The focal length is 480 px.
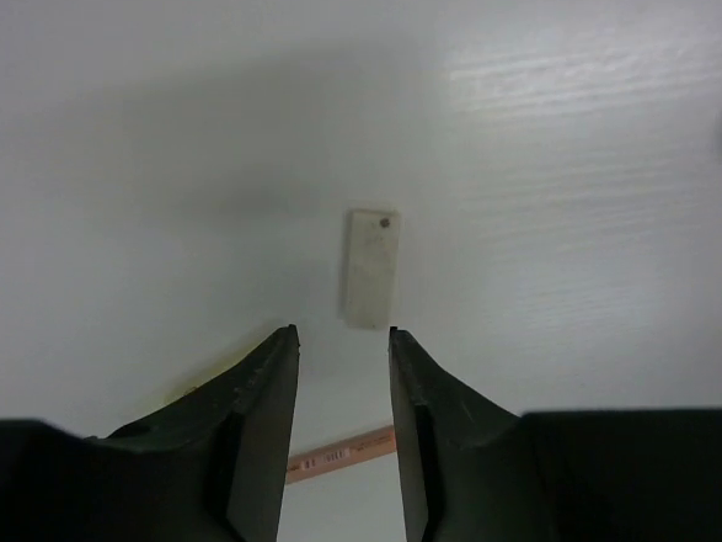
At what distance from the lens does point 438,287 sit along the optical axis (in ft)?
0.769

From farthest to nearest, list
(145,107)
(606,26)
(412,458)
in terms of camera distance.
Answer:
(145,107), (606,26), (412,458)

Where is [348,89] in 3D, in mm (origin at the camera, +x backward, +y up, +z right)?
(-212, 79, -5)

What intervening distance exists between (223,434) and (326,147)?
16.8cm

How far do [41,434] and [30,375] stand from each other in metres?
0.291

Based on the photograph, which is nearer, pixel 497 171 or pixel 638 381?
pixel 497 171

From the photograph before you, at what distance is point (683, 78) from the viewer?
198mm

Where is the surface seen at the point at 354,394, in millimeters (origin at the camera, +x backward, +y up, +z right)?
(-256, -66, -3)

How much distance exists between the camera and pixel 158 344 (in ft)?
0.847

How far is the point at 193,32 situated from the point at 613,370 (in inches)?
9.97

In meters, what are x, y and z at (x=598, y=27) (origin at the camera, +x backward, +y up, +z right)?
(-0.196, 0.099, 0.097)

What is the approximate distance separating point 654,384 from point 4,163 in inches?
13.46

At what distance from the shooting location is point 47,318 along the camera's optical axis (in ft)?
0.854

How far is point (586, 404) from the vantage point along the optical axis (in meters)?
0.246

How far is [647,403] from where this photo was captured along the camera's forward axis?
0.243 metres

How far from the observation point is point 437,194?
0.726 feet

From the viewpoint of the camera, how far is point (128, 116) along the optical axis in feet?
0.735

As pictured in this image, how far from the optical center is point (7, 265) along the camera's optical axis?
0.830 feet

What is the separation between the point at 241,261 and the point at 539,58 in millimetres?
163

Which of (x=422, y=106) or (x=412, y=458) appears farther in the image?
(x=422, y=106)

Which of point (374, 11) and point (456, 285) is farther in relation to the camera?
point (456, 285)

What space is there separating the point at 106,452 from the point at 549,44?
216mm

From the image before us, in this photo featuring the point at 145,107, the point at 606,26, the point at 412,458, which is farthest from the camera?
the point at 145,107
